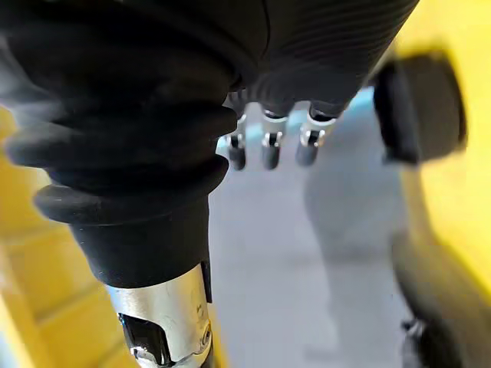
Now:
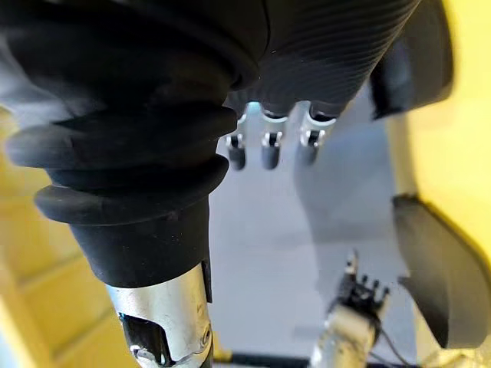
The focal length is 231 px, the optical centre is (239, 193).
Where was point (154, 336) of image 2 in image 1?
on the gripper
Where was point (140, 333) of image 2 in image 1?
on the gripper
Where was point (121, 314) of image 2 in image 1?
on the gripper
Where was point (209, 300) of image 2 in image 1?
on the gripper
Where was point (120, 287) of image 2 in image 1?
on the gripper
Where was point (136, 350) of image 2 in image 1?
on the gripper
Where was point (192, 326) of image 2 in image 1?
on the gripper
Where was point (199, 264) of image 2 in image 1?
on the gripper
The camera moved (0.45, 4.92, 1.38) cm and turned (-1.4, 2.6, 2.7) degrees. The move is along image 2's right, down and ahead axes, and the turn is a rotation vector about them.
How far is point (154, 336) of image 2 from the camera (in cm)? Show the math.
In image 1: it moves with the camera, so can't triangulate
Depth: about 8.5 cm
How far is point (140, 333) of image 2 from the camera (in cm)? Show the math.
In image 1: it moves with the camera, so can't triangulate
Depth: about 8.5 cm
